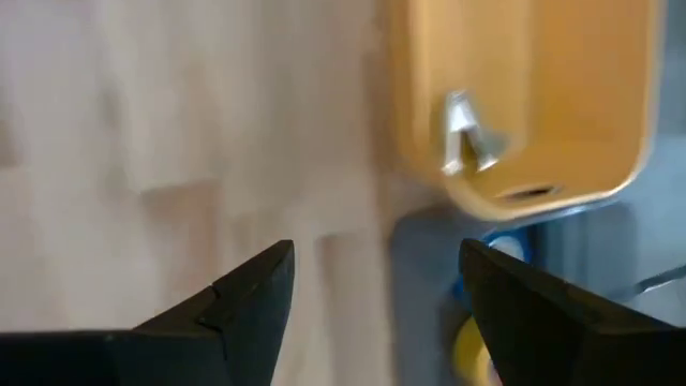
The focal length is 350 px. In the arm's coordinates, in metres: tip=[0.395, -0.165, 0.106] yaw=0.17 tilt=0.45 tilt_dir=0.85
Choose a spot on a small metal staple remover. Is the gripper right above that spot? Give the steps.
Small metal staple remover: pixel (460, 118)
Spot straight below the gripper: (302, 208)
Error right in the picture ~ 0.102 m
Error up in the picture ~ 0.059 m
Picture right, in the arm's axes = (cos(yaw), sin(yaw)) = (cos(0.17), sin(0.17)) = (0.986, 0.169)
Picture up, in the arm's axes = (-sin(yaw), cos(yaw)) = (-0.169, 0.986)
Move = error right * picture right + error up * picture up = 0.102 * (0.986, 0.169) + 0.059 * (-0.169, 0.986) = (0.091, 0.075) m
Goal = tip + move = (0.395, -0.165) + (0.091, 0.075) = (0.486, -0.090) m
Distance to move = sqrt(0.091**2 + 0.075**2) = 0.118 m
Lined up (within 0.02 m)? 0.118 >= 0.02, so no
